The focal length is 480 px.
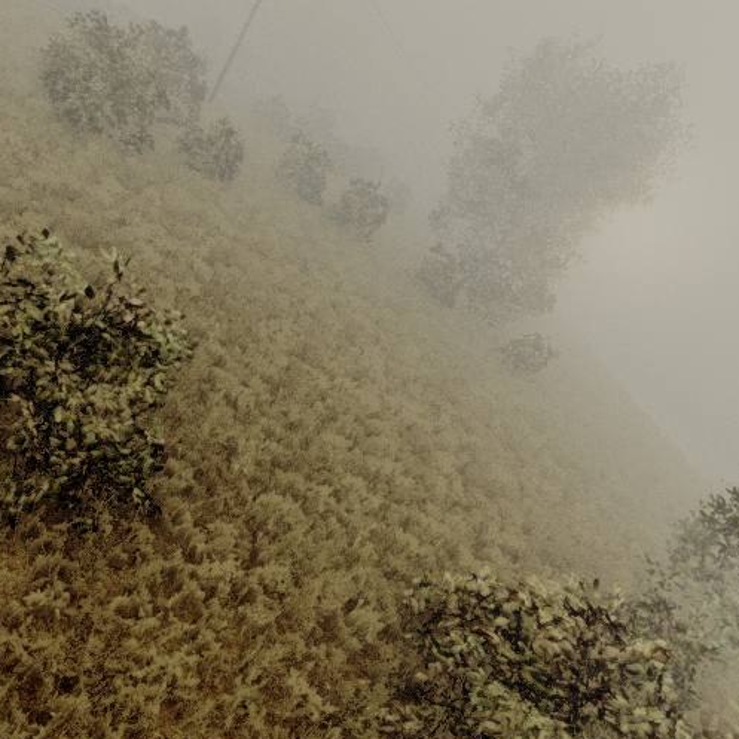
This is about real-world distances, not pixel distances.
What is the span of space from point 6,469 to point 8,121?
1007 centimetres

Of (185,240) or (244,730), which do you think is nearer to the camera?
(244,730)

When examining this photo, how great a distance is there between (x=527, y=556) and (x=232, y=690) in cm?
733

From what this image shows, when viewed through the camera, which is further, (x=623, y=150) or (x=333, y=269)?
(x=623, y=150)

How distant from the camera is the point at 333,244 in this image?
20914 mm

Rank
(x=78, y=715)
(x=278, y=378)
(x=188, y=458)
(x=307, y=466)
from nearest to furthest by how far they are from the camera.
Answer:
(x=78, y=715) < (x=188, y=458) < (x=307, y=466) < (x=278, y=378)

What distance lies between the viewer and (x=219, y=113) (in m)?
27.9

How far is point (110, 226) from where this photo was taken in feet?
35.3

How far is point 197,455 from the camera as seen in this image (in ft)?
23.5

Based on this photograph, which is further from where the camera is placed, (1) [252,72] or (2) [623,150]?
(1) [252,72]

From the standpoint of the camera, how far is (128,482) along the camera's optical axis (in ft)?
16.5

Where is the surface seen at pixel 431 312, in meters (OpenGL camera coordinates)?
(2.98, 2.68, -22.78)

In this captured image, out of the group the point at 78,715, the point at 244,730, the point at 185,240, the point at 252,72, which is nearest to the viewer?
the point at 78,715

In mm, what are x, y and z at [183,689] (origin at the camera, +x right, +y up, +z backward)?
(-1855, -3194, -4681)

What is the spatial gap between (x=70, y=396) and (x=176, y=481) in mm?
2501

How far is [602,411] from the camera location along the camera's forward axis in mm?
28396

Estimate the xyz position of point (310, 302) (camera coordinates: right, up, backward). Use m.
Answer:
(-1.77, 1.98, -14.21)

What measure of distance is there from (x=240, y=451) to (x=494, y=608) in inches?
175

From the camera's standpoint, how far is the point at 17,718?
359cm

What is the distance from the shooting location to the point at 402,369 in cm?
1486

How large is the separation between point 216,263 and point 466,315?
53.3 feet
